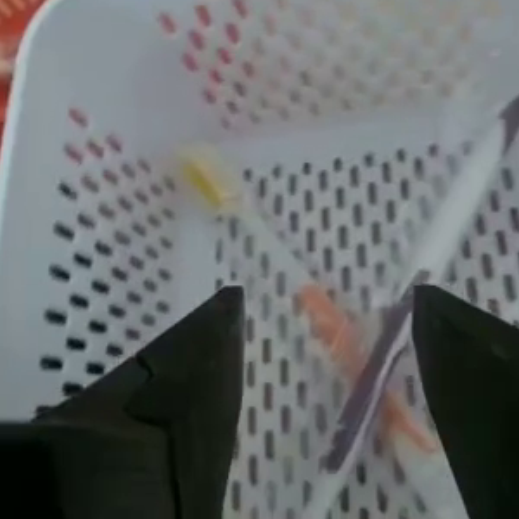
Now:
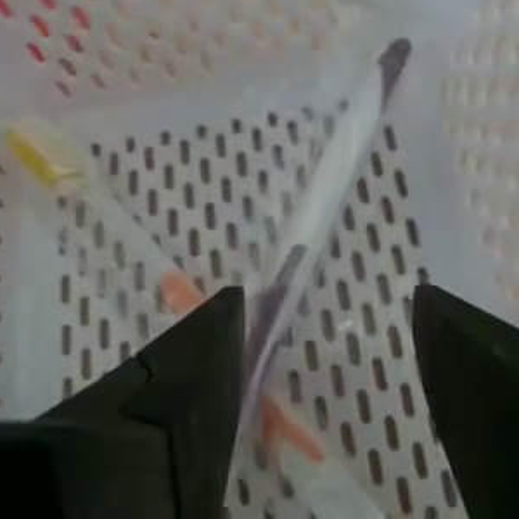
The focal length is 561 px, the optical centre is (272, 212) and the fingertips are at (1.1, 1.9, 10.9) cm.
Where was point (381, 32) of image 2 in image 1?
[505, 89]
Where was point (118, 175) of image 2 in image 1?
[265, 197]
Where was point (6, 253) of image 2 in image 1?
[174, 256]
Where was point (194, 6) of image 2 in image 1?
[342, 62]
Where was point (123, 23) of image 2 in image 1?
[282, 75]
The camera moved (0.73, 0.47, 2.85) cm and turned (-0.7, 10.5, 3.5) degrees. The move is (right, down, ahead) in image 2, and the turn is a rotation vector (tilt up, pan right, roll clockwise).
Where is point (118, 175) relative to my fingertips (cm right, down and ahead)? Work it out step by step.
Same point in image 1: (265, 197)
Lens distortion: small
Corrected for the turn = (265, 197) rotated by (0.7, -10.5, -3.5) degrees = (160, 193)
Disparity in x = 160 - 118 = 42 px
Pixels from centre = 160 - 272 = -112 px
Depth = (focal length * move right - pixels from centre * move ahead) / disparity = (561 * 0.73 - (-112) * 2.85) / 42 = (409.53 - (-319.2)) / 42 = 728.73 / 42 = 17.4 cm
Right of the camera = (x - centre x) * depth / focal length = (118 - 272) * 17.4 / 561 = -4.8 cm
Down from the camera = (y - centre y) * depth / focal length = (175 - 212) * 17.4 / 561 = -1.1 cm
Offset = (right, down, depth) - fingertips = (-4.8, -1.1, 17.4) - (1.1, 1.9, 10.9) = (-5.9, -3.0, 6.5) cm
Between the fingers? no
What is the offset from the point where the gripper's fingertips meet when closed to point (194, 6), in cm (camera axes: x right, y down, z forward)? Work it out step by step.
Same point in image 1: (342, 62)
Lens distortion: small
Corrected for the turn = (342, 62) rotated by (0.7, -10.5, -3.5) degrees = (229, 54)
Disparity in y = 54 - 6 = 48 px
Pixels from centre = 54 - 212 = -158 px
Depth = (focal length * move down - pixels from centre * move ahead) / disparity = (561 * 0.47 - (-158) * 2.85) / 48 = (263.67 - (-450.3)) / 48 = 713.97 / 48 = 14.9 cm
Right of the camera = (x - centre x) * depth / focal length = (194 - 272) * 14.9 / 561 = -2.1 cm
Down from the camera = (y - centre y) * depth / focal length = (6 - 212) * 14.9 / 561 = -5.5 cm
Offset = (right, down, depth) - fingertips = (-2.1, -5.5, 14.9) - (1.1, 1.9, 10.9) = (-3.2, -7.4, 4.0) cm
Between the fingers? no
